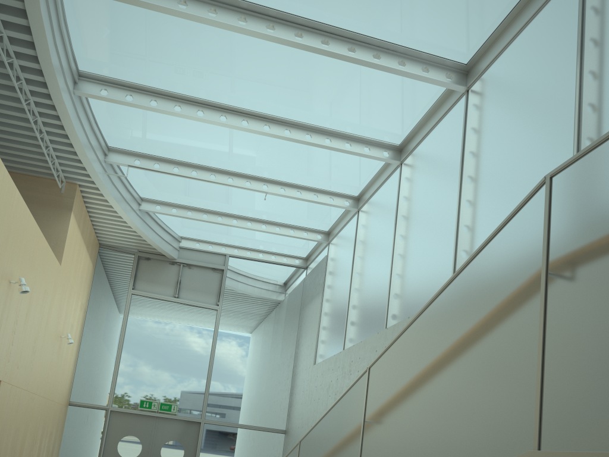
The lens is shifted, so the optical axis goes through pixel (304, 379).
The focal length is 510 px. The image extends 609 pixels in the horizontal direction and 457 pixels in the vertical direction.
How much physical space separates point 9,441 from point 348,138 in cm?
634

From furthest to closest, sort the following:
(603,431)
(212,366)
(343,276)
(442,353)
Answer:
(212,366) > (343,276) > (442,353) > (603,431)

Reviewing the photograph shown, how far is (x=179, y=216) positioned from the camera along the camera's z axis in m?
9.97

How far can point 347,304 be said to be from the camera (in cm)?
896

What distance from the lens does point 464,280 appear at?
230 centimetres

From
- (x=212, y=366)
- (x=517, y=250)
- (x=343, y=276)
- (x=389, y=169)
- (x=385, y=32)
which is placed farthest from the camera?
(x=212, y=366)

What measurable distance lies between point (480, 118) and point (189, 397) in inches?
315

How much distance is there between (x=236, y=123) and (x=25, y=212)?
2959 millimetres

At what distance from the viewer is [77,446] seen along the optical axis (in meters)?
10.5

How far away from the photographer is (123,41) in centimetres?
576

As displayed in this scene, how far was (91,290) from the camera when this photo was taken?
1099 cm

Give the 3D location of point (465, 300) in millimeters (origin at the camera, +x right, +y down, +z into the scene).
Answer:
(722, -356, 2259)

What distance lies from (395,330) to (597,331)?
5.20m

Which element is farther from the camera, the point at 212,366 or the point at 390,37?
the point at 212,366

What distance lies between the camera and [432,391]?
2417mm

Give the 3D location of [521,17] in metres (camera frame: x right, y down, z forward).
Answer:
(2.15, -3.59, 5.00)

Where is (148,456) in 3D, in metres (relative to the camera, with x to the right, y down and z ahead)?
(-3.37, 1.66, 10.94)

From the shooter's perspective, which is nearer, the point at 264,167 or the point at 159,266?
the point at 264,167

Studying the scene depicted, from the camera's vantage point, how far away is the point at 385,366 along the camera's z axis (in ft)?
9.83

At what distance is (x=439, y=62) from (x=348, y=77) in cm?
107

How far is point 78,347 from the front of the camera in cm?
1064

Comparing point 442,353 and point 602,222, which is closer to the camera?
point 602,222

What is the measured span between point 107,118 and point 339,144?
11.0 ft
